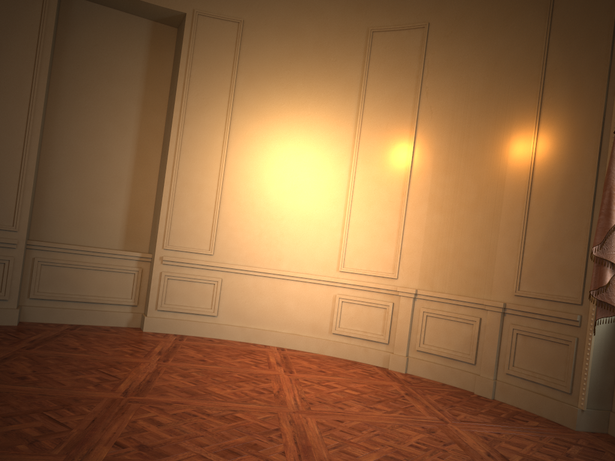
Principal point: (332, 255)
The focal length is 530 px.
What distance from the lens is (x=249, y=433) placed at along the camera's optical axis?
10.2 ft

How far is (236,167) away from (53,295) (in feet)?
8.17

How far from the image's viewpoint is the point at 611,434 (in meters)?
4.11

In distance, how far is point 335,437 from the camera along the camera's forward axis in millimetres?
3251

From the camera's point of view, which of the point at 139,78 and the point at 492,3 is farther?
the point at 139,78

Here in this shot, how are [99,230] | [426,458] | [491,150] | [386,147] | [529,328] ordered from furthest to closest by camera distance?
[99,230]
[386,147]
[491,150]
[529,328]
[426,458]

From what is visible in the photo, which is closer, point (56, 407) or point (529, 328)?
point (56, 407)

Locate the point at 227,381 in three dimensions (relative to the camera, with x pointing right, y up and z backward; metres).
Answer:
(-0.84, -1.02, -4.29)

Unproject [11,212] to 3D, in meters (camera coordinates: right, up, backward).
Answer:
(-3.27, 0.44, -5.44)

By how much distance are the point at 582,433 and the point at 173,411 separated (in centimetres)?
303

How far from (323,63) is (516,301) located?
352cm

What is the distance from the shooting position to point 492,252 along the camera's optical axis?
5087 mm

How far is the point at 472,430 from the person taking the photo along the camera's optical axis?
3767mm

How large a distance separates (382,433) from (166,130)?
473 cm

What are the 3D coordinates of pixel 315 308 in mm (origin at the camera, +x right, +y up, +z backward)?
(-198, -622, -6157)

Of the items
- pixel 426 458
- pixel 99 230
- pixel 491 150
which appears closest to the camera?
pixel 426 458

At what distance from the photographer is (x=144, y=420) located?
10.2 ft

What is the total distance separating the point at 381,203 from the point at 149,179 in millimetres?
2903

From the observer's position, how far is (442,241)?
18.0 ft

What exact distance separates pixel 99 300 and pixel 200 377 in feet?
8.06

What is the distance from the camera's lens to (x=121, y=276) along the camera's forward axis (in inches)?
246

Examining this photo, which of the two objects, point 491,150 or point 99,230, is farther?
point 99,230

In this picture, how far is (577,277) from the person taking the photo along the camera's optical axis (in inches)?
170
